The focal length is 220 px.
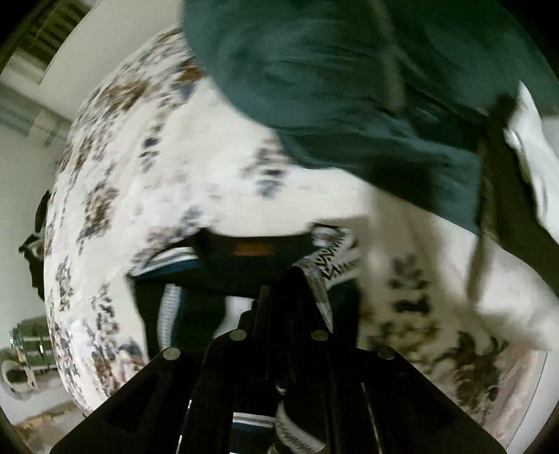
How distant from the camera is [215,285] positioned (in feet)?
0.913

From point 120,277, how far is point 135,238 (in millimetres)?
93

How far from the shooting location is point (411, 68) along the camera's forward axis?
0.598 ft

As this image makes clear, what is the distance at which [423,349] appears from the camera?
0.205 m

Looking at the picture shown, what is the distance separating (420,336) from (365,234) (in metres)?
0.158

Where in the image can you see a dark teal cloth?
(349, 87)

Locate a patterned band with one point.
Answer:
(335, 258)

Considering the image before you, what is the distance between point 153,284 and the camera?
12.01 inches

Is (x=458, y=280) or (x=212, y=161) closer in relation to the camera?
(x=458, y=280)

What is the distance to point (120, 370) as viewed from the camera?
30.5 centimetres

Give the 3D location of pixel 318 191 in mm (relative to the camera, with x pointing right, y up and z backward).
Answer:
(50, 51, -284)

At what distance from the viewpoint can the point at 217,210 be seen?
315mm

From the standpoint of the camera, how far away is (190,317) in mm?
273

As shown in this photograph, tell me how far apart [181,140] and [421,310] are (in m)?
0.478

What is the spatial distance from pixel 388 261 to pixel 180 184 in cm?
34.2

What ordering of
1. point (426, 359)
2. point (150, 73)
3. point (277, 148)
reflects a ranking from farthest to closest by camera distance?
point (150, 73)
point (277, 148)
point (426, 359)

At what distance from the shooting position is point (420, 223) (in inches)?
9.36

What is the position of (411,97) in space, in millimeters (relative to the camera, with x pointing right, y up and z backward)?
(169, 172, -204)

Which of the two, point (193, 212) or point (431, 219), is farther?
point (193, 212)
